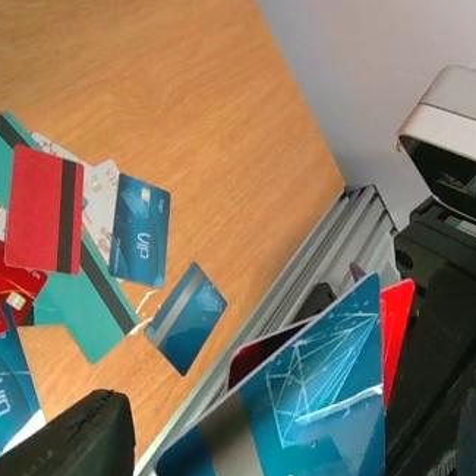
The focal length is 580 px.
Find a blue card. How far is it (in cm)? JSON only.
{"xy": [141, 216], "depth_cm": 46.8}
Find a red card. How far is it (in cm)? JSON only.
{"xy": [47, 194], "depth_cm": 40.2}
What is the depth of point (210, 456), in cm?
9.2
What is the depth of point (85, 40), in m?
0.461
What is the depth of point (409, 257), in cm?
19.4
